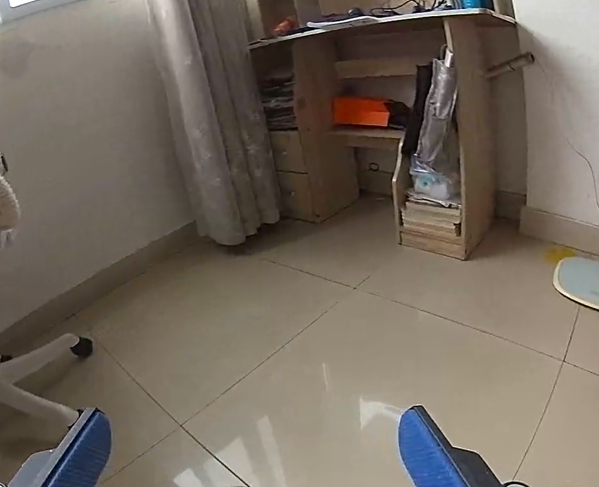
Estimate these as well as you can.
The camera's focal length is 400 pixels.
What's the distance from my viewpoint to the spot at (92, 246)?
A: 1.28 meters
B: 0.91 meters
C: 1.79 meters
D: 0.65 meters
Answer: A: 1.28 meters
What distance is the spot at (232, 4) from the camera at?
A: 5.60 meters
B: 2.58 meters
C: 12.13 meters
D: 1.19 meters
Answer: D: 1.19 meters
How far away from the viewer does the spot at (237, 130) sit?
A: 1.30 meters
B: 2.82 meters
C: 0.60 meters
Answer: A: 1.30 meters
Could you estimate how much farther the spot at (246, 27) is from the camera than the spot at (463, 376)?
A: 0.98 meters
B: 0.56 meters
Answer: B: 0.56 meters
Depth estimate for the spot at (403, 228), please.
A: 1.25 meters
B: 0.25 meters
C: 0.73 meters
D: 0.43 meters
Answer: A: 1.25 meters
Camera distance of the spot at (365, 79)?
A: 2.21 meters
B: 1.45 meters
Answer: B: 1.45 meters
